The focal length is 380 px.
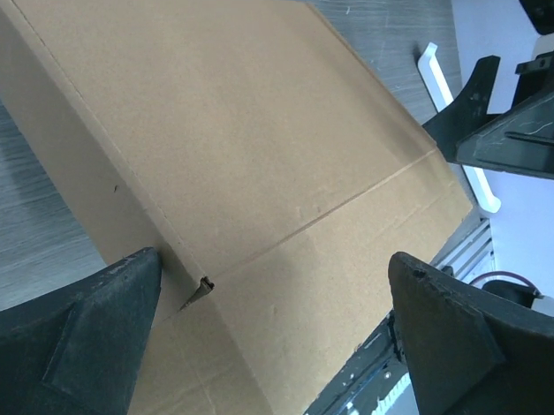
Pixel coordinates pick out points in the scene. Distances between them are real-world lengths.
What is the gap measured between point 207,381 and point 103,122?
0.11 m

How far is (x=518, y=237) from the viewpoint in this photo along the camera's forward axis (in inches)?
30.36

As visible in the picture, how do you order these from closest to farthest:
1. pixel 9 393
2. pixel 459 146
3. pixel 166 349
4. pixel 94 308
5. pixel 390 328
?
pixel 9 393 → pixel 94 308 → pixel 166 349 → pixel 459 146 → pixel 390 328

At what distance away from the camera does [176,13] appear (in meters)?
0.22

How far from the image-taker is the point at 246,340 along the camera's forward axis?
14.3cm

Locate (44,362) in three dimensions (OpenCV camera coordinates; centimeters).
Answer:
(-4.5, 3.0, 7.4)

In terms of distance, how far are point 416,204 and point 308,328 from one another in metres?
0.14

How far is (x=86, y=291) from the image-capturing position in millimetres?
95

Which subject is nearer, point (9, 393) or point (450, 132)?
point (9, 393)

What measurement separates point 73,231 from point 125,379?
18.6 cm

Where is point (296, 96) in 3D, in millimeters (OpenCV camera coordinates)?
(13, -71, 246)

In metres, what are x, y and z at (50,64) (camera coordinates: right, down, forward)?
(-0.095, -0.061, 0.161)

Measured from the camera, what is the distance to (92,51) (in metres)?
0.17

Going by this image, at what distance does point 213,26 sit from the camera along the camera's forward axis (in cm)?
23.8

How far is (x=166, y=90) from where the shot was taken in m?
0.18

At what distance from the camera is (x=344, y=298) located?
183 millimetres

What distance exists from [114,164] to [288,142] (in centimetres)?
9.8

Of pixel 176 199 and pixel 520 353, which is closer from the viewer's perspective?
pixel 520 353

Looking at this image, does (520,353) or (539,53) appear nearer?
(520,353)

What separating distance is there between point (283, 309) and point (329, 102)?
0.16m

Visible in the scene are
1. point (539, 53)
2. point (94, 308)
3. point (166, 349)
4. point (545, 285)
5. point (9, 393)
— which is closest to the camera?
point (9, 393)

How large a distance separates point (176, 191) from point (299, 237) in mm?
62

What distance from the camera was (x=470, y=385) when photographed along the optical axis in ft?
0.27
